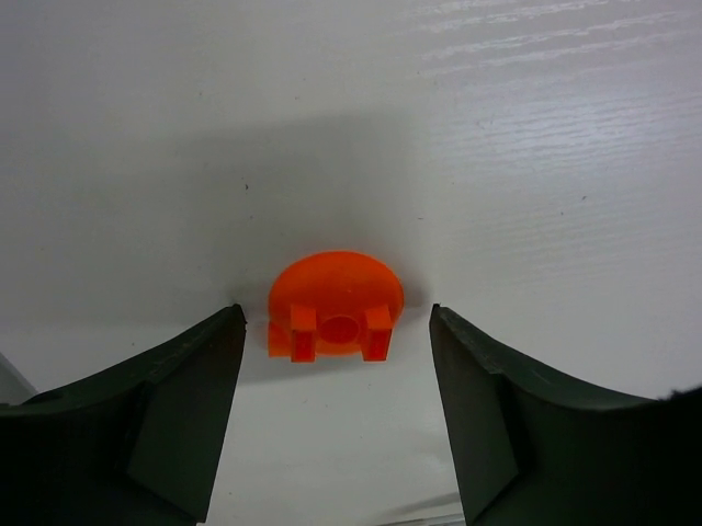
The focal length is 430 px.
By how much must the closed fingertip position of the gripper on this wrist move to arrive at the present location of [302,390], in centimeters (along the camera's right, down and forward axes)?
(-1.5, 3.4, 3.0)

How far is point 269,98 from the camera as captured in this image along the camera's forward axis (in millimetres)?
107

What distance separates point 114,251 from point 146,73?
0.182ft

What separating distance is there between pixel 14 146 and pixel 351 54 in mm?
88

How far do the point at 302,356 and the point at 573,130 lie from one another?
0.11m

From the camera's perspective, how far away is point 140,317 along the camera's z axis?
0.15 meters

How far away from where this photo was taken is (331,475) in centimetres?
22.4

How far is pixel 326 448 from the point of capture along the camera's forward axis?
208mm

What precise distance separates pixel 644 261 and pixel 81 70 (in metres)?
0.18

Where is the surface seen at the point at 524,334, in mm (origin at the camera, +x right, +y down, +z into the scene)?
(67, 28, 170)

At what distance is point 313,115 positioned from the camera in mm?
111

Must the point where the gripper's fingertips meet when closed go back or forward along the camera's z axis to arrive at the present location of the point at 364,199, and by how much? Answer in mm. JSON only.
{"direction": "back", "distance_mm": 22}

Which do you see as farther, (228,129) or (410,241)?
(410,241)

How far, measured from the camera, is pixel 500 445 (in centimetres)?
8.0

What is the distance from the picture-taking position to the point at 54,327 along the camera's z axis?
14.6 centimetres

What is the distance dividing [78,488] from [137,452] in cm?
1.4

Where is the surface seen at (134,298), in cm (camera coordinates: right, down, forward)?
(-7.3, 1.2, 14.1)

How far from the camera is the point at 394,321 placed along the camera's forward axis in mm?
151

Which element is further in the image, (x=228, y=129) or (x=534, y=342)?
(x=534, y=342)

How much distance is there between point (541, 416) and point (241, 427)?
0.520ft

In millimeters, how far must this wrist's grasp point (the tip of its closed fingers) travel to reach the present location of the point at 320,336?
9

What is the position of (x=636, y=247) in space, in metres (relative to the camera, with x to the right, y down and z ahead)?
(0.098, -0.006, 0.148)

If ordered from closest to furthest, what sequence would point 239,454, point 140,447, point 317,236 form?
point 140,447 → point 317,236 → point 239,454

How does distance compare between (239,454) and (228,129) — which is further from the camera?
(239,454)

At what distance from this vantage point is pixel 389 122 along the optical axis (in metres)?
0.11

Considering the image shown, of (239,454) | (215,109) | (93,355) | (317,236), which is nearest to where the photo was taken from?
(215,109)

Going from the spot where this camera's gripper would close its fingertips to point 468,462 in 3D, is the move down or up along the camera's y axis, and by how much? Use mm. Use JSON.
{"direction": "down", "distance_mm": 29}
